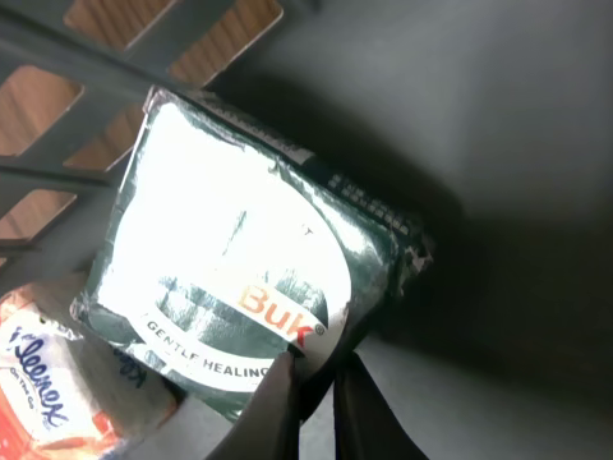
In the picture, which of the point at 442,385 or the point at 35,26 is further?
the point at 442,385

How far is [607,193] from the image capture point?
0.08m

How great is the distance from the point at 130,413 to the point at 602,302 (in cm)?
12.0

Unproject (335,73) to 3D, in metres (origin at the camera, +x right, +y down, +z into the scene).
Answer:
(0.007, -0.036, 0.096)

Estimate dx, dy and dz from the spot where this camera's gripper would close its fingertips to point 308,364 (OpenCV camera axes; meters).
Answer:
(0.000, -0.006, -0.010)

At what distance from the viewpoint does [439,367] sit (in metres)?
0.10

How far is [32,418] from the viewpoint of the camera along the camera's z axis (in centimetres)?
11.2

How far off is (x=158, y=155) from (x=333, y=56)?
0.04 metres

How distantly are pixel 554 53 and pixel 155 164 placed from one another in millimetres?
86

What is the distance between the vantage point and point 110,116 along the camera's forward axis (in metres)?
0.09

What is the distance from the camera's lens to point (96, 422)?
10.9 centimetres

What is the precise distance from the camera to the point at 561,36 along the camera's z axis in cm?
8.4

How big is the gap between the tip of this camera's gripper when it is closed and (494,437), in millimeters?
47

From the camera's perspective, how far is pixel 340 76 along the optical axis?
9.6 cm

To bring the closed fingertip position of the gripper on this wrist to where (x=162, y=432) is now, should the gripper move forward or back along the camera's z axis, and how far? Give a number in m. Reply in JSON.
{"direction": "forward", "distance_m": 0.036}

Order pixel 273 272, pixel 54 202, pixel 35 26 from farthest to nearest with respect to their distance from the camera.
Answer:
1. pixel 54 202
2. pixel 273 272
3. pixel 35 26

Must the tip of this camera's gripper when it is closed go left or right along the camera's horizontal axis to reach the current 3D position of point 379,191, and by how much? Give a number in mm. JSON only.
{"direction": "right", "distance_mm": 17}

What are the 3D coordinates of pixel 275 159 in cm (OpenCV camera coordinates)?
(-0.6, -1.4, 8.1)

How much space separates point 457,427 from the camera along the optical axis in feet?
0.33

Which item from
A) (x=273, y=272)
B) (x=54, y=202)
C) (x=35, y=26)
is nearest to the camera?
(x=35, y=26)

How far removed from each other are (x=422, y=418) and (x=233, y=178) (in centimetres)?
7.4

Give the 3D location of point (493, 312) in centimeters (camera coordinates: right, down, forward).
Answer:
(4.3, 1.9, 9.4)

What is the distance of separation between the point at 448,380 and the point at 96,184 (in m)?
0.10

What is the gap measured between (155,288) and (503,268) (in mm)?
78

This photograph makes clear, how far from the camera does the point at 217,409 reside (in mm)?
96

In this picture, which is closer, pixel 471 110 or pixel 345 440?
pixel 345 440

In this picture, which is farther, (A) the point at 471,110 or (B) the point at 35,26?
(A) the point at 471,110
